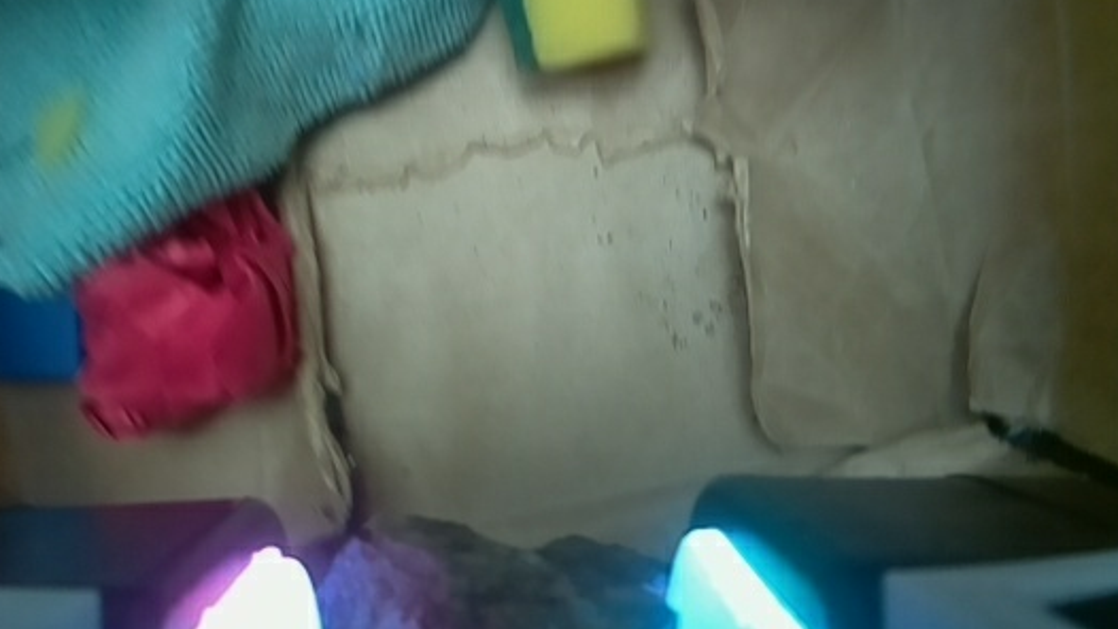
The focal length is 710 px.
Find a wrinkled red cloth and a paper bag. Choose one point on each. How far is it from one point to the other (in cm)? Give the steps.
Wrinkled red cloth: pixel (190, 313), depth ≈ 13.4 cm
Paper bag: pixel (868, 207), depth ≈ 16.5 cm
Gap in the image plane ≈ 15.2 cm
Depth gap = 16.5 − 13.4 = 3.1 cm
Straight-line distance = √(gap in the image plane² + depth gap²) = √(15.2² + 3.1²) = 15.5 cm
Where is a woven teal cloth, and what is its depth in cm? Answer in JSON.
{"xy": [198, 18], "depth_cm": 12.9}
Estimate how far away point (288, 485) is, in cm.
16.4
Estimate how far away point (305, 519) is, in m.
0.154
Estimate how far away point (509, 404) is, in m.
0.172
